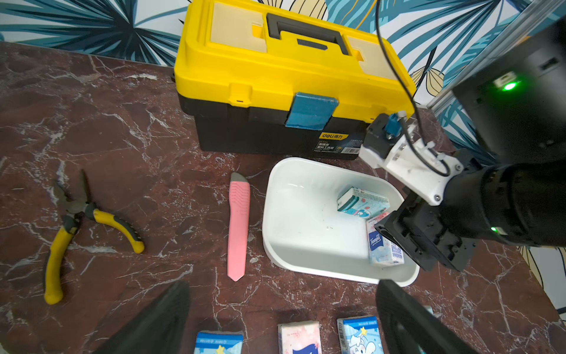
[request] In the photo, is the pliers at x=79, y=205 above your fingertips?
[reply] Yep.
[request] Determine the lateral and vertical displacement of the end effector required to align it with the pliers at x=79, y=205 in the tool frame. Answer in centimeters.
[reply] You'd move 27 cm left and 6 cm down.
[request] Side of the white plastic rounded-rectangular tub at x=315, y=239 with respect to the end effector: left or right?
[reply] Right, as far as I can tell.
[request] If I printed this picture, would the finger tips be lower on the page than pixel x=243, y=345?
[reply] Nope.
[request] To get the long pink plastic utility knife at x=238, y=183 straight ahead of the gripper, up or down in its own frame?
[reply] Go down.
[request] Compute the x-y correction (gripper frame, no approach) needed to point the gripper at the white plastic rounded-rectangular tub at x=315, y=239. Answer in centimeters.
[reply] Go 6 cm right and 15 cm down.
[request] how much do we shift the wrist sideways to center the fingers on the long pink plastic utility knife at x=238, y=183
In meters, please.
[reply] 0.07 m left, more or less.
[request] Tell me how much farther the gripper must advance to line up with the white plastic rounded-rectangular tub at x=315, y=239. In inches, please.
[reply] 8 in ahead.
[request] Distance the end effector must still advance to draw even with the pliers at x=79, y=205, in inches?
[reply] 6 in from the fingertips.
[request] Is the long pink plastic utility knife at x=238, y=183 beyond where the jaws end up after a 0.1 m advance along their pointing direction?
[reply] yep
